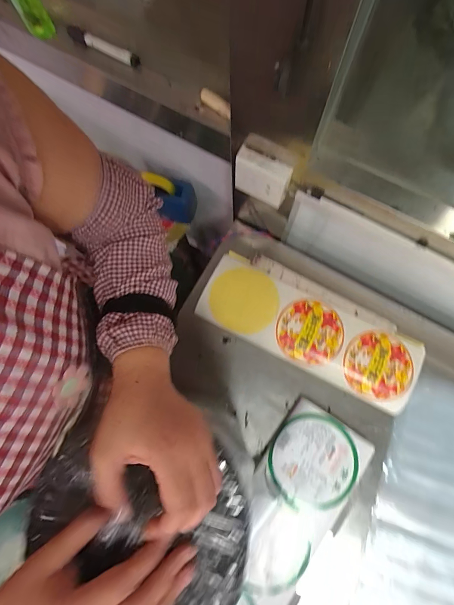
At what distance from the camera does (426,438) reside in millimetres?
671

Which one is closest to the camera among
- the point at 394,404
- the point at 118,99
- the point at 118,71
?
the point at 118,71

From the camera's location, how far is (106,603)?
24.7 centimetres

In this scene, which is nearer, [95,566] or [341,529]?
[95,566]

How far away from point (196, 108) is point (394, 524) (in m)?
0.815

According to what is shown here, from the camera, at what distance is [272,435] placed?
66.3 cm

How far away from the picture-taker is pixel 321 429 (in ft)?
2.094

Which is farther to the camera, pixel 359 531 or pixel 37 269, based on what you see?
pixel 359 531

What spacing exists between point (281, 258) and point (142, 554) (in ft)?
2.078

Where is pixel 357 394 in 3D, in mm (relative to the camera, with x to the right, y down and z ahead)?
(261, 184, 674)

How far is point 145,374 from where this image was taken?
0.307 meters

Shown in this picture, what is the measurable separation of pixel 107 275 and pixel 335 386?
0.514m

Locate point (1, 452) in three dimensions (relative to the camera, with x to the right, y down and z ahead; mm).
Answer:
(-171, 114, 256)

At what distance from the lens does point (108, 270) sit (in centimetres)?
35.3

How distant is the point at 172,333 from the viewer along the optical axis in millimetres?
351

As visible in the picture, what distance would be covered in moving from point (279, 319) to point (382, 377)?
22.9cm

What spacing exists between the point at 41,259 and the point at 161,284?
4.96 inches

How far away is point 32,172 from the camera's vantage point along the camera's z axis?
9.22 inches

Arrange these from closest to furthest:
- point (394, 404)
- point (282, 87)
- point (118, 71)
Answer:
point (282, 87), point (118, 71), point (394, 404)

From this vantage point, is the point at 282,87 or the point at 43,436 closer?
the point at 43,436

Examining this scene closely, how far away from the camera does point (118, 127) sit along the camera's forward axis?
30.31 inches

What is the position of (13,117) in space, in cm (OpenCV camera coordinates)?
(-13.3, -11.5, 20.9)

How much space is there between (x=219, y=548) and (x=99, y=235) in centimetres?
31.7
